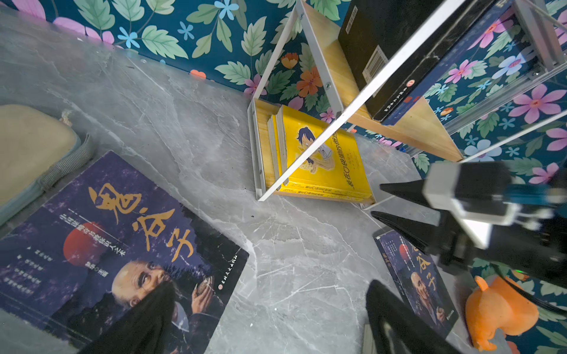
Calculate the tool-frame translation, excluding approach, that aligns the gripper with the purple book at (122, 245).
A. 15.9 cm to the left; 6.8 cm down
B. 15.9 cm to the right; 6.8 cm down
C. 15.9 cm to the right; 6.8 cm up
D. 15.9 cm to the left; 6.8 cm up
A.
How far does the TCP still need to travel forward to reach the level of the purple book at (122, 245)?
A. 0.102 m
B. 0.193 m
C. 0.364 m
A.
